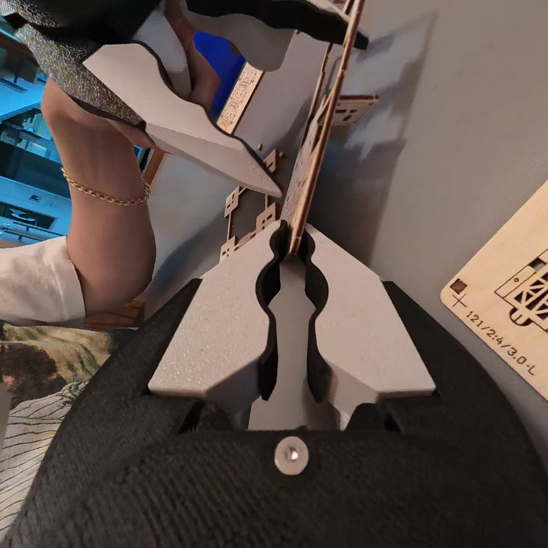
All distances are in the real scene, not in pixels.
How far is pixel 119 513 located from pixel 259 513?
20 millimetres

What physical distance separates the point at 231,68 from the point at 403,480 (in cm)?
50.4

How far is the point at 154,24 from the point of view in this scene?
0.486 feet

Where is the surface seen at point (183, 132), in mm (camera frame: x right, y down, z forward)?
(-38, -62, 125)

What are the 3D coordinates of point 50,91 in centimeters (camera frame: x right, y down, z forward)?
(-14.0, -11.7, 18.7)

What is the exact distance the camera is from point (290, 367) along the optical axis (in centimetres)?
16.5

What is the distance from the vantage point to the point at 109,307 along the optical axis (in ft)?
1.278

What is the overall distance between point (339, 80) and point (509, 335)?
0.369 ft

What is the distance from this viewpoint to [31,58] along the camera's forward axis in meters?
3.923

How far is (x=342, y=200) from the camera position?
16.4cm

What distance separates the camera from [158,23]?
0.149 meters

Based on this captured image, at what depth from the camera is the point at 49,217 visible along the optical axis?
4420 mm

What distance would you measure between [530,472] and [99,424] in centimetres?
7.9

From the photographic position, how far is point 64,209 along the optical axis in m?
4.689

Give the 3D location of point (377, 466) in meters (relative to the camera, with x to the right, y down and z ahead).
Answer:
(0.017, 0.031, 0.050)

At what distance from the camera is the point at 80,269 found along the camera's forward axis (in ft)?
1.126
